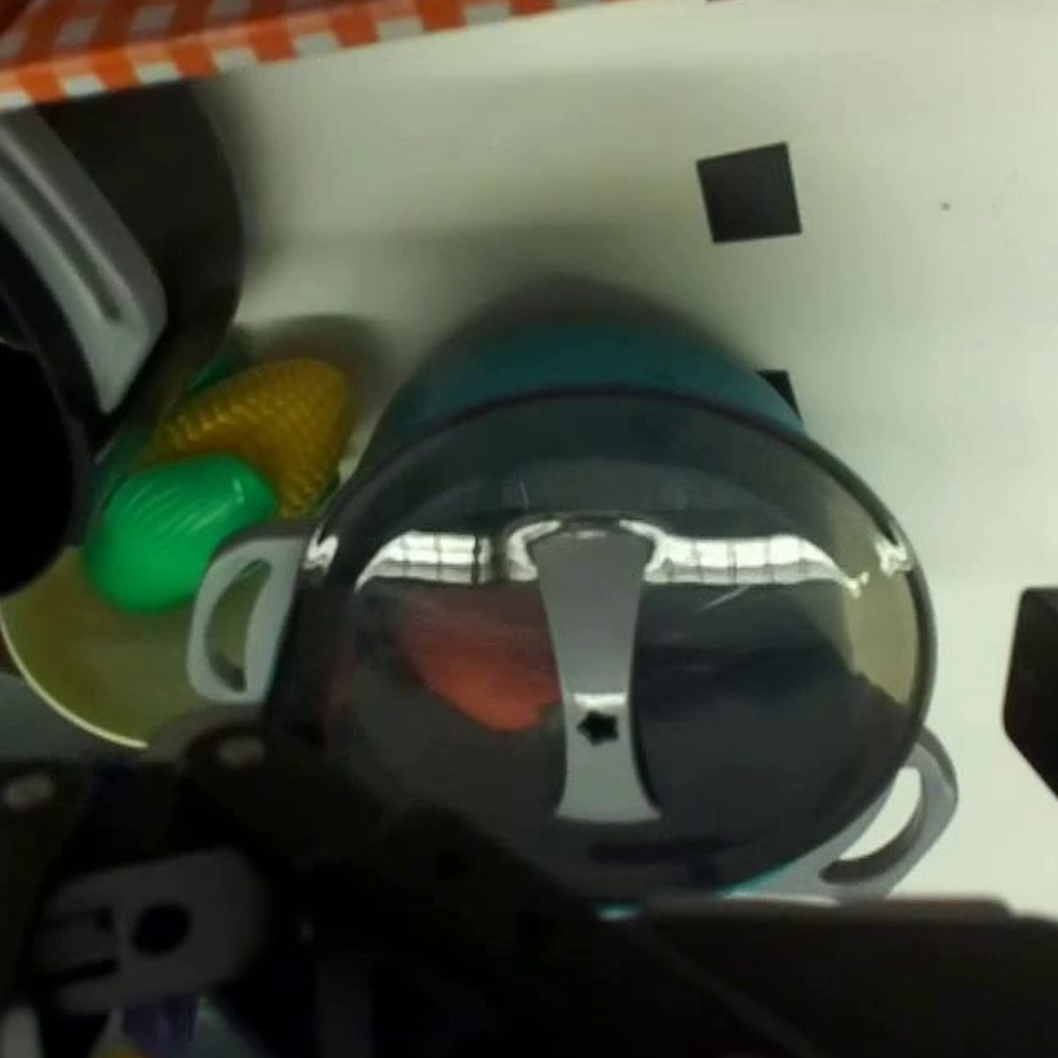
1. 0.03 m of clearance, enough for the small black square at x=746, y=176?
Yep
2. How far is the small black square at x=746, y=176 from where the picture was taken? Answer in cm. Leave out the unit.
25.1
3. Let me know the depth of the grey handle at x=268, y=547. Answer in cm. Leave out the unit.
22.6
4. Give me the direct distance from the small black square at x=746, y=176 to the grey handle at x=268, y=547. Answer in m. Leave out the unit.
0.124
